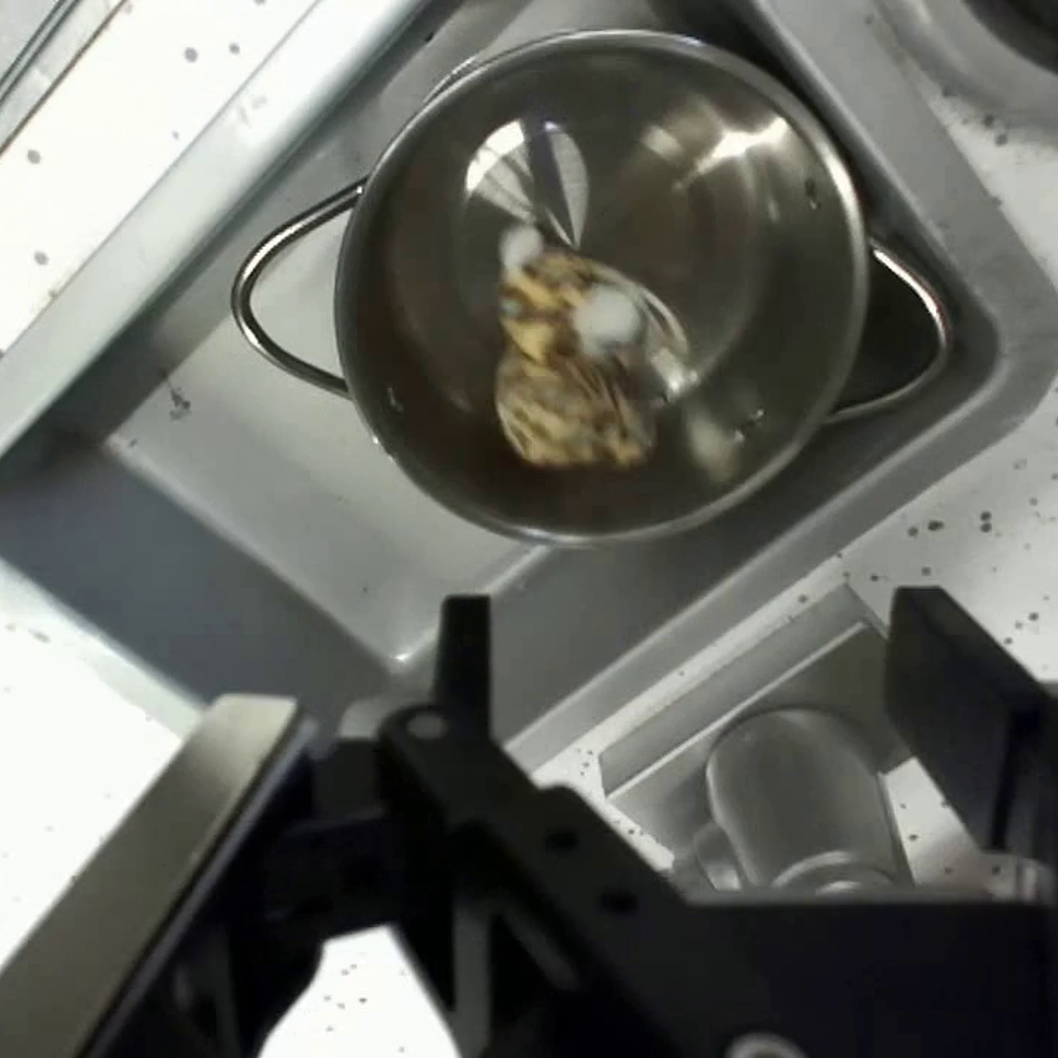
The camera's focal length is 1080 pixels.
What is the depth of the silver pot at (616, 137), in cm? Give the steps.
Real size ≈ 12.1 cm
Edges: (398, 462), (806, 109)
Size in pixels = √((806 - 398)² + (462 - 109)²) = 540 px
Depth = focal length × real size / size in pixels = 1080 × 12.1 / 540 = 24.2 cm
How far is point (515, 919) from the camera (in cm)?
9.8
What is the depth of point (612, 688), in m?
0.305
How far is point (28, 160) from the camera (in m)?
0.222
